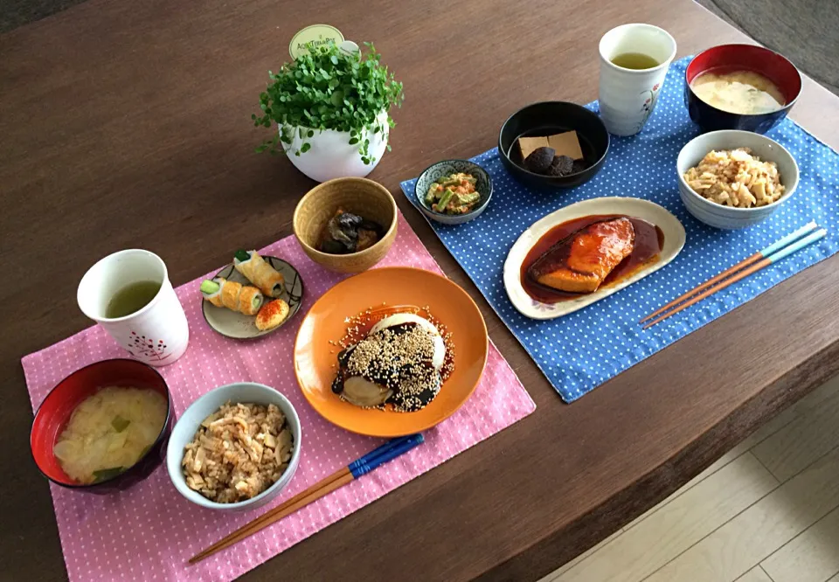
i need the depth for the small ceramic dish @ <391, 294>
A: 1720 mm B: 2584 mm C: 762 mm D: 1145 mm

C

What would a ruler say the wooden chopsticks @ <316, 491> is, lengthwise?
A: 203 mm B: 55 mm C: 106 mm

A

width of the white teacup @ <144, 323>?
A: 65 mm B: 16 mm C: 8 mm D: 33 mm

A

